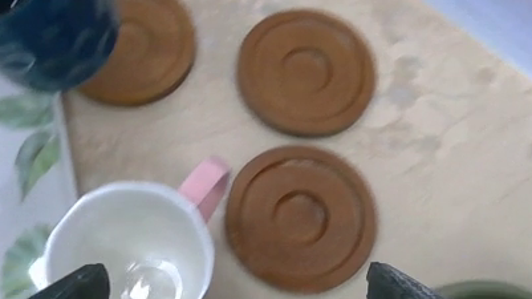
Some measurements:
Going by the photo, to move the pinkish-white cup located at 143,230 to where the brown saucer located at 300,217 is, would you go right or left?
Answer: right
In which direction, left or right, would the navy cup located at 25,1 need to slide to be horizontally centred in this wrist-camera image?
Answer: right
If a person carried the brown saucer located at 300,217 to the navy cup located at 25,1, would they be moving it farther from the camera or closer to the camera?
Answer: closer
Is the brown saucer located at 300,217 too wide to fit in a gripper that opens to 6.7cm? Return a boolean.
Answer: true
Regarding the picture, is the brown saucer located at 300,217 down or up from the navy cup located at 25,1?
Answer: down
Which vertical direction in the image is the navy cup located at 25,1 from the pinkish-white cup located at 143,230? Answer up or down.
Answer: up
